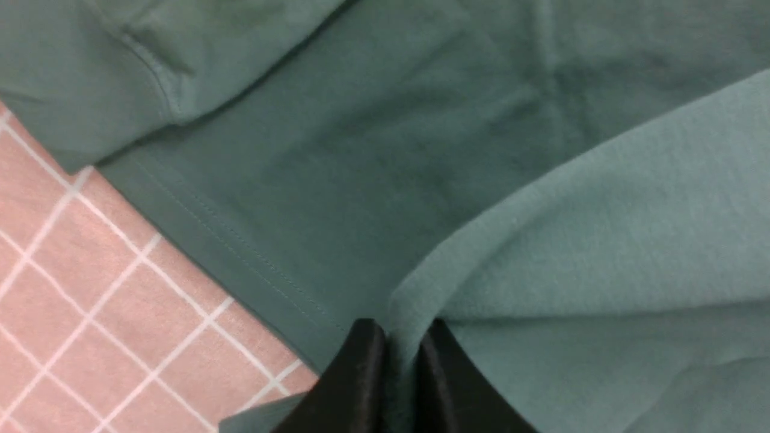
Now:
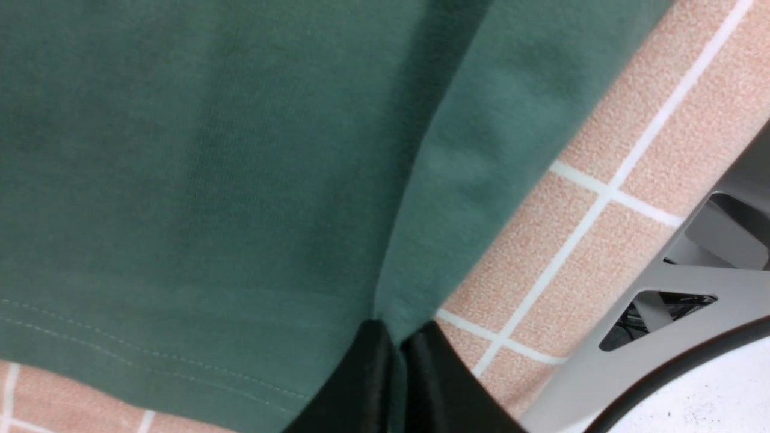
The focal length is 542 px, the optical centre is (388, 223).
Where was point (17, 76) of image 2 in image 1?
out of view
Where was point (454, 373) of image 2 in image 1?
on the gripper
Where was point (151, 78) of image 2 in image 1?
out of view
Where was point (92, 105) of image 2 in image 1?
out of view
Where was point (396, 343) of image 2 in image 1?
on the gripper
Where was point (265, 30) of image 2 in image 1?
out of view
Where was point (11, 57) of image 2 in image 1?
out of view
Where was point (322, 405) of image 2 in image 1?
on the gripper
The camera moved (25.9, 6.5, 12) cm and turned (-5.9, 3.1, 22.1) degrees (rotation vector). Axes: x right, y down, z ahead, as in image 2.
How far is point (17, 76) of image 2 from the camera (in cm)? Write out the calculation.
Same point in image 1: out of view, so can't triangulate
Depth ≈ 13.7 cm
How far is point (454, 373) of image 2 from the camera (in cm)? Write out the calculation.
Same point in image 1: it moves with the camera, so can't triangulate
Depth ≈ 9.1 cm
